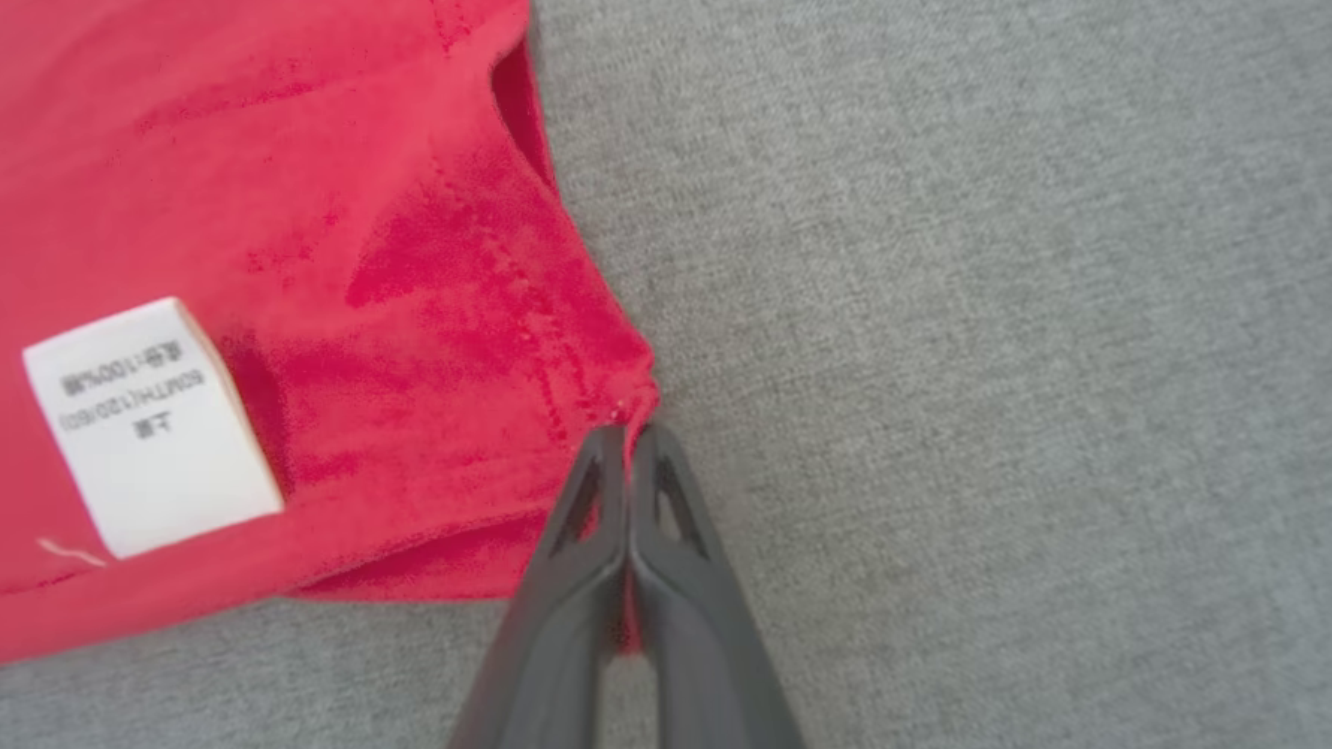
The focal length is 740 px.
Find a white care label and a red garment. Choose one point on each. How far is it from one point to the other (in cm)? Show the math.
White care label: at (133, 387), depth ≈ 9.8 cm
Red garment: at (99, 59), depth ≈ 12.7 cm
Difference across the image ≈ 6.4 cm
Depth difference = 12.7 - 9.8 = 2.9 cm
Straight-line distance = √(difference across the image² + depth difference²) = √(6.4² + 2.9²) = 7.0 cm
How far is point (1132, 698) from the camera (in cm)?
9.8
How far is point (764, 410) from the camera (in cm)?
10.9
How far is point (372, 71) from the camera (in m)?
0.123
